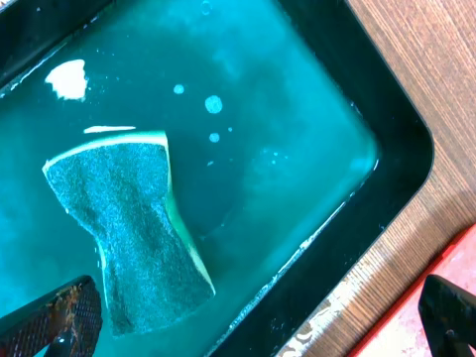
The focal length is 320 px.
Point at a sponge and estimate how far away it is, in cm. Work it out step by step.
Pixel: (108, 178)
Opposite edges: (98, 140), (176, 321)
Apparent size = sqrt((176 - 98)**2 + (321 - 140)**2) = 197 px
True size ~ 9.0 cm
Distance from the camera = focal length * true size / apparent size = 320 * 9.0 / 197 = 14.6 cm
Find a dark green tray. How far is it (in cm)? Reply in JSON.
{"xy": [9, 43], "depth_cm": 12.9}
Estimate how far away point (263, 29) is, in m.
0.18
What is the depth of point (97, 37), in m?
0.16
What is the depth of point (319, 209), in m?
0.21
